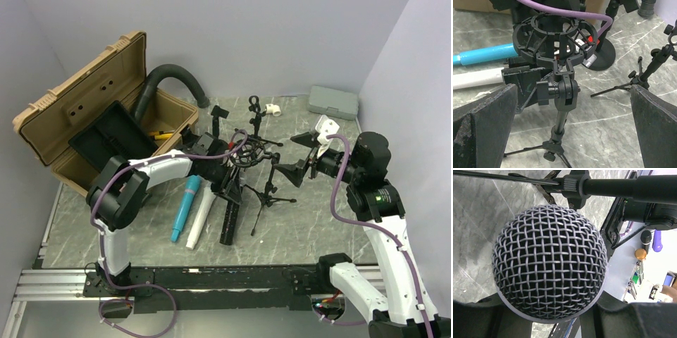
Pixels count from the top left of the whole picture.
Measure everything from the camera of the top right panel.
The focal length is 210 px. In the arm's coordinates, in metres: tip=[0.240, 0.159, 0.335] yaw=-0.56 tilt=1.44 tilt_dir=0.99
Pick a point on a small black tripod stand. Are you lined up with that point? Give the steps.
Small black tripod stand: pixel (560, 92)
Going straight down, the gripper lands at: (557, 140)
Error right in the picture ≈ -0.008 m
Error up in the picture ≈ 0.010 m
Picture right, in the arm's axes = (cos(yaw), sin(yaw)) = (cos(-0.56), sin(-0.56)) = (0.847, -0.531)
Picture up, in the arm's axes = (-sin(yaw), cos(yaw)) = (0.531, 0.847)
Move = error right × picture right + error up × picture up = -0.008 × (0.847, -0.531) + 0.010 × (0.531, 0.847) = (-0.001, 0.013) m
Goal = tip + move = (0.240, 0.159) + (-0.001, 0.013) = (0.239, 0.172) m
Length of the move = √((-0.001)² + 0.013²) = 0.013 m
Lined up (within 0.02 m)? 0.013 < 0.02, so yes
